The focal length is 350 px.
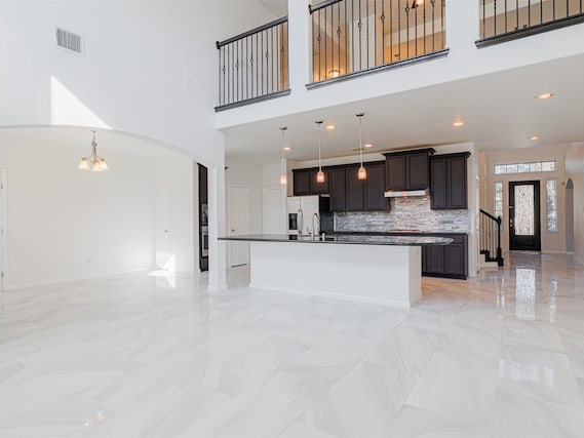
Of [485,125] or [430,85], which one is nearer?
[430,85]

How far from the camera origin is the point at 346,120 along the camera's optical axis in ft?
17.0

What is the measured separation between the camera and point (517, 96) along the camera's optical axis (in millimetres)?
4111

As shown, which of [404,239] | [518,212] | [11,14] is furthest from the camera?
[518,212]

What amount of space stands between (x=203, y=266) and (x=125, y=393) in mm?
5729

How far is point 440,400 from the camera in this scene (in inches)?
90.8

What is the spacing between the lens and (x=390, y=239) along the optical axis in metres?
5.00

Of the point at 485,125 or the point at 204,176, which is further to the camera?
the point at 204,176

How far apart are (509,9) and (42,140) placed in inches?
365

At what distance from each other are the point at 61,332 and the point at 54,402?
68.1 inches

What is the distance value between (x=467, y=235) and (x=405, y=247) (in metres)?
2.75

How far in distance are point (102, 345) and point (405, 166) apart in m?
6.02

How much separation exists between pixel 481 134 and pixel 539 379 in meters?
4.77

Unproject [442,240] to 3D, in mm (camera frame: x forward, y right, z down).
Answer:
(4696, 2069, 295)

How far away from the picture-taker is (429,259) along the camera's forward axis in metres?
6.82

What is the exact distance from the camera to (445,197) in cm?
685

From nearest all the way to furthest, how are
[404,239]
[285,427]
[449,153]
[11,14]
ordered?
[285,427] → [11,14] → [404,239] → [449,153]

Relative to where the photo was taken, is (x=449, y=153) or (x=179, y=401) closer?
(x=179, y=401)

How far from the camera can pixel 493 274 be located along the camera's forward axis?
7028mm

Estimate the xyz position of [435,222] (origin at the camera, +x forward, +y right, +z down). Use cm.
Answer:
(728, 305, 7)

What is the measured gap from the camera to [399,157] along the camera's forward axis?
715 centimetres

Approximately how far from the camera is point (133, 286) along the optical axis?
6.44 metres

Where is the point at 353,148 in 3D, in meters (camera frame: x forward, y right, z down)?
(7.36, 1.32, -1.51)
